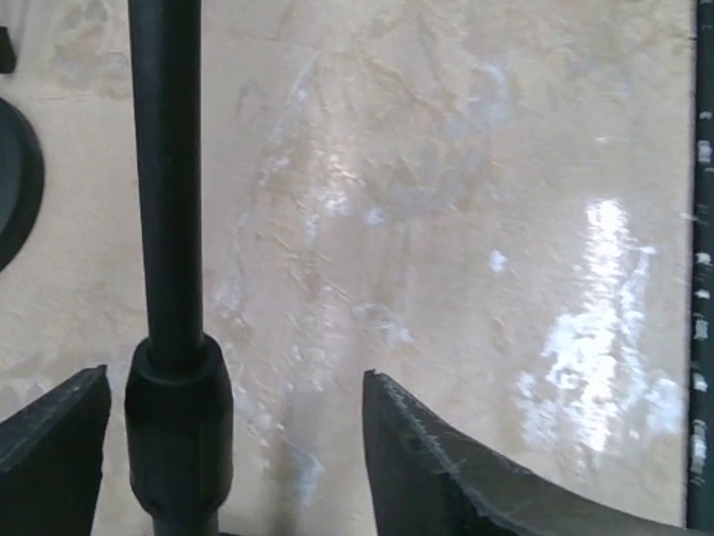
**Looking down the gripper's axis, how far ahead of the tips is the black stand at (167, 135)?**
Approximately 0.7 centimeters.

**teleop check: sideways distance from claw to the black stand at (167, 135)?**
0.9 centimeters to the left.

